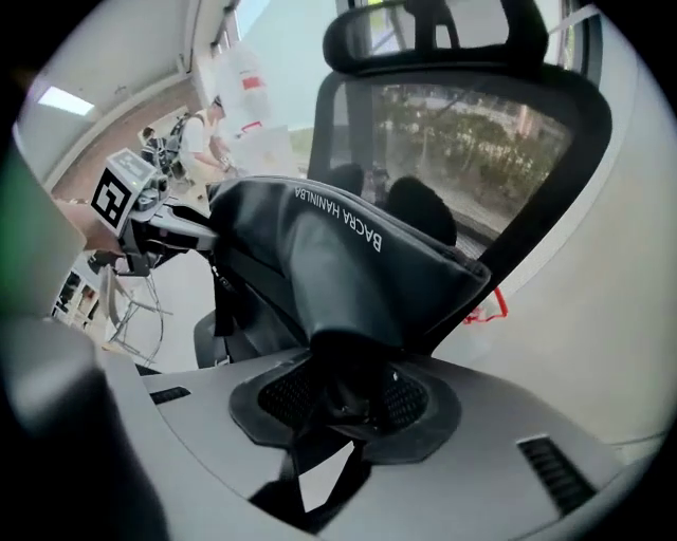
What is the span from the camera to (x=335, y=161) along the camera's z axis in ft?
0.967

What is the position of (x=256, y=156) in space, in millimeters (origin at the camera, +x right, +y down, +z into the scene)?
(-437, -567, 642)

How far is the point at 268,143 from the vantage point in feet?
2.077

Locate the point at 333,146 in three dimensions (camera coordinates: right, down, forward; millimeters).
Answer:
(-21, -261, 287)

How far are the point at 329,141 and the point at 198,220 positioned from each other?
0.976ft

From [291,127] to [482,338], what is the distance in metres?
1.751

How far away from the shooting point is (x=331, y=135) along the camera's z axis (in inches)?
11.07

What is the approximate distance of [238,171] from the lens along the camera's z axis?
0.731 m

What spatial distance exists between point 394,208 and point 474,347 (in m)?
0.440

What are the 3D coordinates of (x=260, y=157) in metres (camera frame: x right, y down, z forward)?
(-0.421, -0.569, 0.658)

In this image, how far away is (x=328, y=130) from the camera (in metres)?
0.282

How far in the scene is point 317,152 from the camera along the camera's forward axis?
319 mm

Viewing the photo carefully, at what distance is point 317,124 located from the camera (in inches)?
11.67

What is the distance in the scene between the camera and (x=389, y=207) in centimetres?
22.2

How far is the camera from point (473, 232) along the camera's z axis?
0.596m
